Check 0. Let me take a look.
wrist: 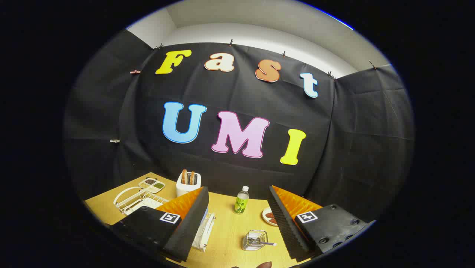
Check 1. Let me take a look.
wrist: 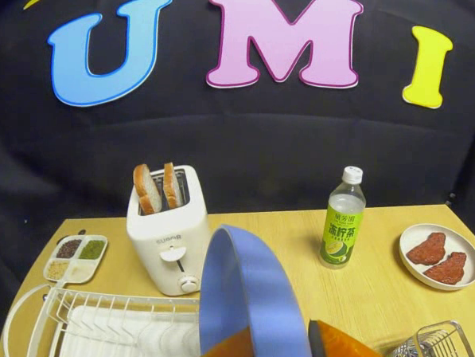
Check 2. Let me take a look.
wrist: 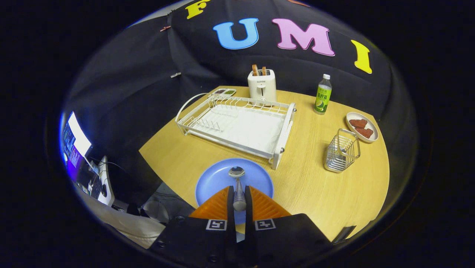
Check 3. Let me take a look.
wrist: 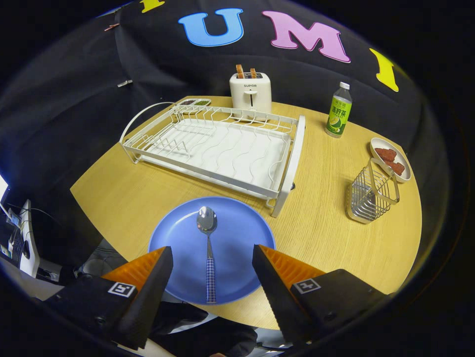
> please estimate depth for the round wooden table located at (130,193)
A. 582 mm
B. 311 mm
B
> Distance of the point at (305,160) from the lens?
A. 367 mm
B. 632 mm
A
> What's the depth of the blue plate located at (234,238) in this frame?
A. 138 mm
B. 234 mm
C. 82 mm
B
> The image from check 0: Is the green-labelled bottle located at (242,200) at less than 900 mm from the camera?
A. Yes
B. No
A
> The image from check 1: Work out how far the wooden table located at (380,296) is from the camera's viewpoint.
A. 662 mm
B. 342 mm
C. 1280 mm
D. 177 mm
B
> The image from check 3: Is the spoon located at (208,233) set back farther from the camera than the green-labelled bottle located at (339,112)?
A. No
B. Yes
A
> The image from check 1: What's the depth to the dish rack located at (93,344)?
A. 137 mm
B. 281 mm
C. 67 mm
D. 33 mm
B
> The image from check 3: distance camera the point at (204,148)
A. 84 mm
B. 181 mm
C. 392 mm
C
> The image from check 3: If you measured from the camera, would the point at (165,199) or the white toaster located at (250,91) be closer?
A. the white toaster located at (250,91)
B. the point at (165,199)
B
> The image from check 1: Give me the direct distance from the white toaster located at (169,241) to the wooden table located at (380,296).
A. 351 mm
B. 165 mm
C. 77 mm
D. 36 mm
A
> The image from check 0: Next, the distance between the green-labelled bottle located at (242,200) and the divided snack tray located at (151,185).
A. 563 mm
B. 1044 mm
A
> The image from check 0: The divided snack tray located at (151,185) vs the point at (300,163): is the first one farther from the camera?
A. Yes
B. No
B
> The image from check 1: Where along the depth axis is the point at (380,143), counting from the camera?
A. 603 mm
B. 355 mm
A
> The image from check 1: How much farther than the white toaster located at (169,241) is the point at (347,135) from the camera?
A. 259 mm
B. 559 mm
A
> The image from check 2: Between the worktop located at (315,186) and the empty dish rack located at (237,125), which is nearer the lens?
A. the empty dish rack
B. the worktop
B
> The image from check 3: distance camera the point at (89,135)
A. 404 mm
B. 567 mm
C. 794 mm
B
